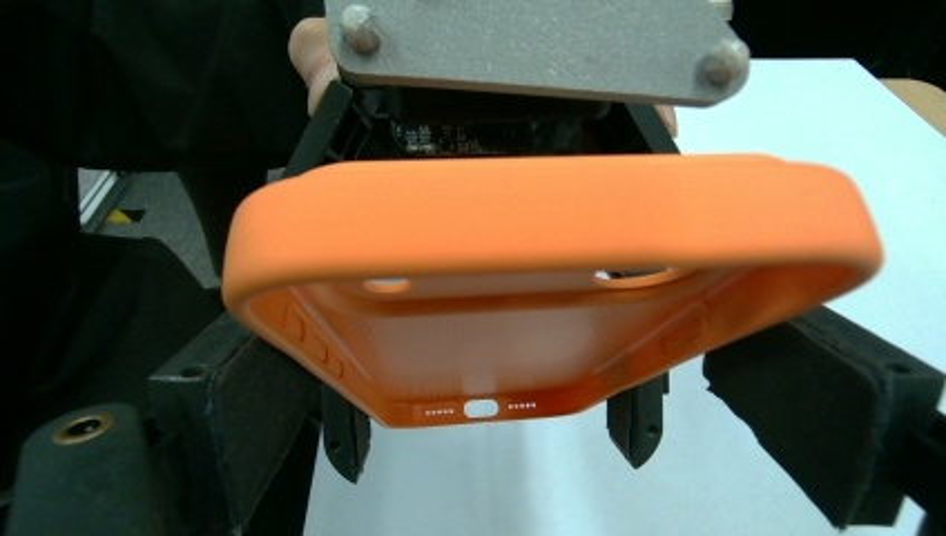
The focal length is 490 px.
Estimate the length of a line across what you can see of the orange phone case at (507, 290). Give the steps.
Physical size ≈ 6.5 cm
Opposite edges: (226, 298), (864, 280)
Apparent size = √((864 - 226)² + (298 - 280)²) = 638 px
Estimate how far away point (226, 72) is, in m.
0.24
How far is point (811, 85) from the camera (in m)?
0.48
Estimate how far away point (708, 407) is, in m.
0.25
